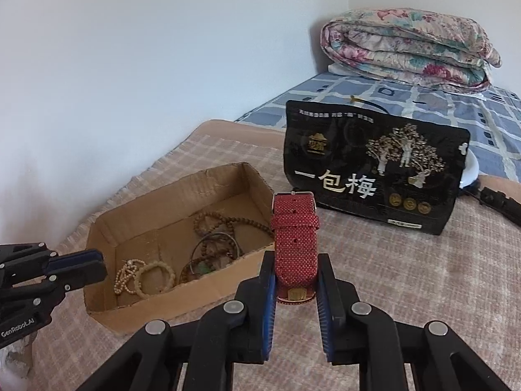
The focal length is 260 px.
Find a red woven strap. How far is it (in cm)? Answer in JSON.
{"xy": [295, 222], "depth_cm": 11.1}
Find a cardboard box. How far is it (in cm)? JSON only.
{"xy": [150, 228], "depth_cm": 35.1}
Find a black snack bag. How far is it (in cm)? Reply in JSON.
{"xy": [394, 170], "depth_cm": 29.9}
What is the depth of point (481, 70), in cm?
69.8
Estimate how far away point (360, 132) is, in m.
0.299
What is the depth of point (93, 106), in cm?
36.2
